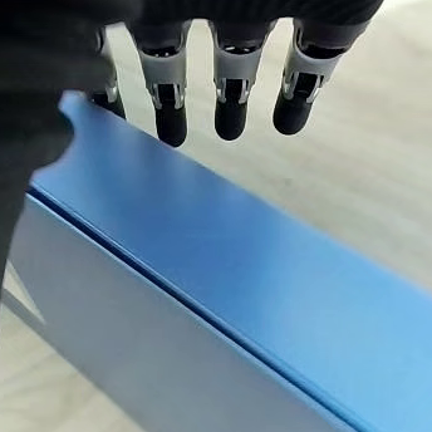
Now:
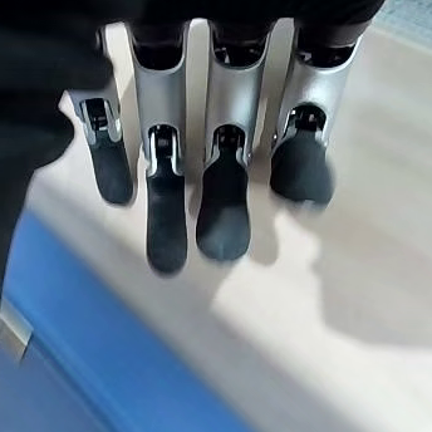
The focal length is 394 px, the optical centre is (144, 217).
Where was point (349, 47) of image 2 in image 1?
on the gripper
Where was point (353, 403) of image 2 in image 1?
out of view
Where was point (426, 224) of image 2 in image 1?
out of view
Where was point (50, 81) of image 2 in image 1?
on the gripper
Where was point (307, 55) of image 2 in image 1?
on the gripper
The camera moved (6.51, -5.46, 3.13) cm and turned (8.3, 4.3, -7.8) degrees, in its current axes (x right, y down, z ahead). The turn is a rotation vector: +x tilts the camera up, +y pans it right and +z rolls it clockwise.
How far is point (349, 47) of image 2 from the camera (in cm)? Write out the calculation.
Same point in image 1: it moves with the camera, so can't triangulate
Depth ~ 9.9 cm
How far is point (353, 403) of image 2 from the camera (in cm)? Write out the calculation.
Same point in image 1: out of view, so can't triangulate
Depth ~ 14.5 cm
